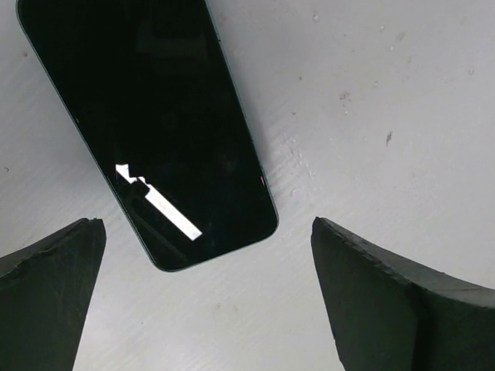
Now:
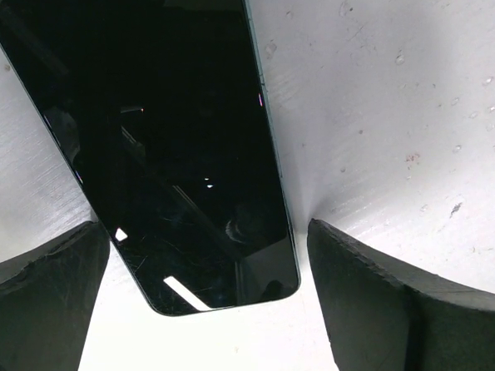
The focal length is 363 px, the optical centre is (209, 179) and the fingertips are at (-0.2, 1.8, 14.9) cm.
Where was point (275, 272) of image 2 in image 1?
[255, 210]
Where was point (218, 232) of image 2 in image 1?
[204, 176]
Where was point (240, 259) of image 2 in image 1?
[225, 201]
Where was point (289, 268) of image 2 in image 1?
[266, 204]
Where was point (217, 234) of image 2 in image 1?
[203, 178]
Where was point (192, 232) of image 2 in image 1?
[182, 179]
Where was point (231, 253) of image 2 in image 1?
[217, 195]
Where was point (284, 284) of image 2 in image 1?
[264, 222]
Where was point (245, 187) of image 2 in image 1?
[220, 131]
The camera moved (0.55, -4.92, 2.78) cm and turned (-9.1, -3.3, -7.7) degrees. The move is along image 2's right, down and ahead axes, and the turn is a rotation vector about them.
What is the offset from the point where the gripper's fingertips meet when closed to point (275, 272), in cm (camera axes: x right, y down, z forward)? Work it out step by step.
In image 1: (255, 210)
Lens distortion: small
Without the rotation = (255, 210) rotated by (9.1, 3.3, 7.7) degrees = (276, 160)
Parallax in y = 160 - 272 = -112 px
Pixels from centre = 160 - 179 = -19 px
Depth = (focal length * move down - pixels from centre * move ahead) / parallax = (363 * (-4.92) - (-19) * 2.78) / (-112) = (-1785.96 - (-52.82)) / (-112) = -1733.14 / (-112) = 15.5 cm
Right of the camera = (x - centre x) * depth / focal length = (275 - 209) * 15.5 / 363 = 2.8 cm
Down from the camera = (y - centre y) * depth / focal length = (272 - 179) * 15.5 / 363 = 4.0 cm
From the fingertips = (right, down, depth) - fingertips = (2.8, 4.0, 15.5) - (-0.2, 1.8, 14.9) = (3.0, 2.2, 0.6) cm
If I closed now, would that point be between the fingertips? no
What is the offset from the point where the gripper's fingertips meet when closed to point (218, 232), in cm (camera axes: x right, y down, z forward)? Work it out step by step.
In image 1: (204, 176)
Lens distortion: small
Without the rotation = (204, 176) rotated by (9.1, 3.3, 7.7) degrees = (229, 119)
Parallax in y = 119 - 232 = -113 px
Pixels from centre = 119 - 179 = -60 px
Depth = (focal length * move down - pixels from centre * move ahead) / parallax = (363 * (-4.92) - (-60) * 2.78) / (-113) = (-1785.96 - (-166.8)) / (-113) = -1619.16 / (-113) = 14.3 cm
Right of the camera = (x - centre x) * depth / focal length = (218 - 209) * 14.3 / 363 = 0.4 cm
Down from the camera = (y - centre y) * depth / focal length = (232 - 179) * 14.3 / 363 = 2.1 cm
From the fingertips = (right, down, depth) - fingertips = (0.4, 2.1, 14.3) - (-0.2, 1.8, 14.9) = (0.6, 0.3, -0.6) cm
If I closed now, would that point be between the fingertips? yes
